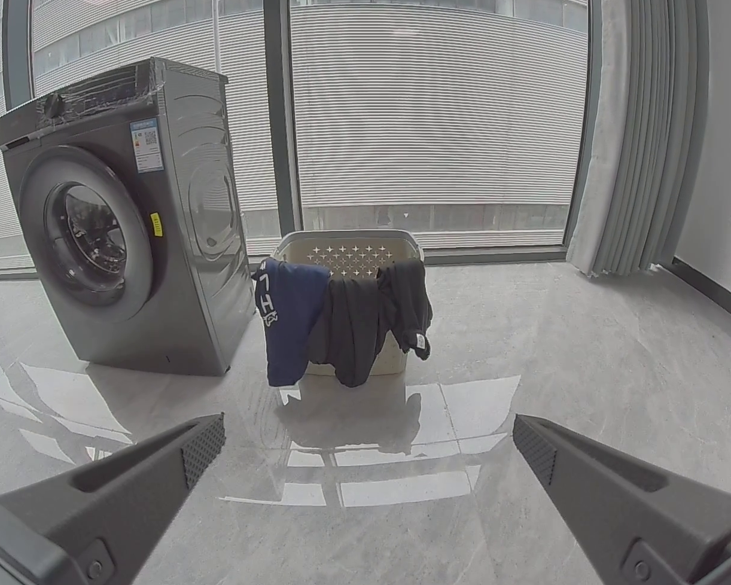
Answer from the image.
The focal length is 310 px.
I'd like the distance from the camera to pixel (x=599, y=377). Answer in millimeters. 814 millimeters.
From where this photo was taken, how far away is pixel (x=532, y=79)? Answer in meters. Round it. 1.14 meters.
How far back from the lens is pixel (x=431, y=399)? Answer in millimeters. 809 millimeters.
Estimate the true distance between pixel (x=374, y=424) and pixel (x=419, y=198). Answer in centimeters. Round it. 105 centimeters.
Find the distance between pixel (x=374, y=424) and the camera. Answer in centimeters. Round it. 74 centimeters.
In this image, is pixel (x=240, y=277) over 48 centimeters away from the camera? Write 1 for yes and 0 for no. 1
